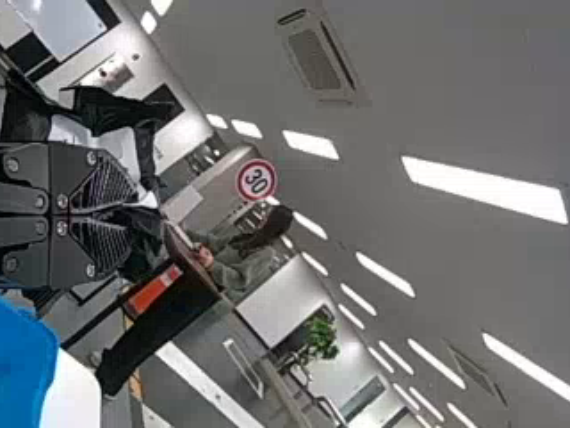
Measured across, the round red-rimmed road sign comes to 0.4 m.
